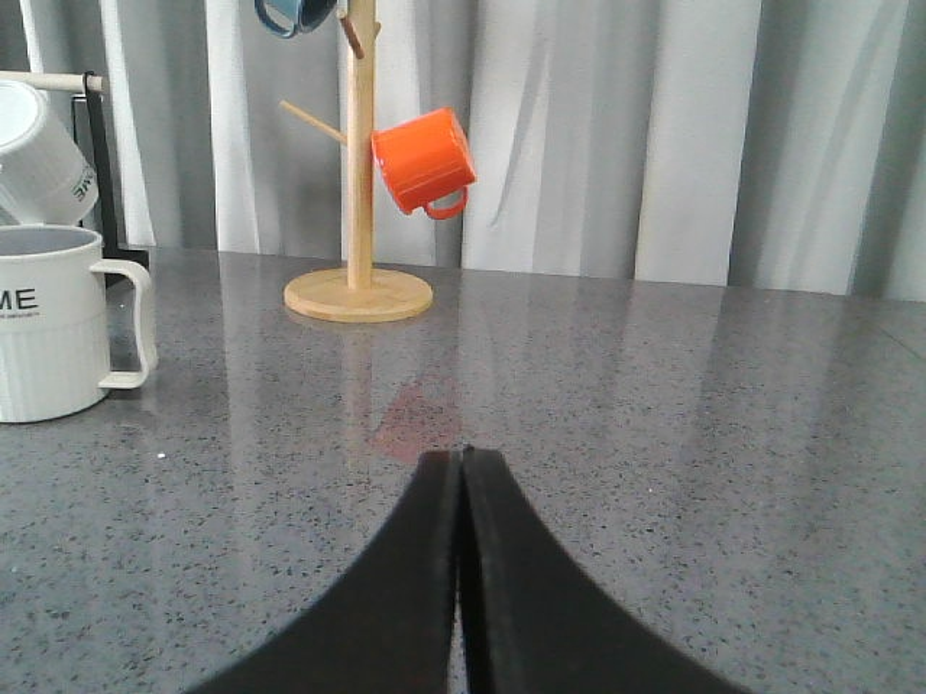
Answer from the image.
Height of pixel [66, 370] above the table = 2.8 cm.
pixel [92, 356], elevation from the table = 3.1 cm.
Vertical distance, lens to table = 19.8 cm.
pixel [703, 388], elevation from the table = 0.0 cm.
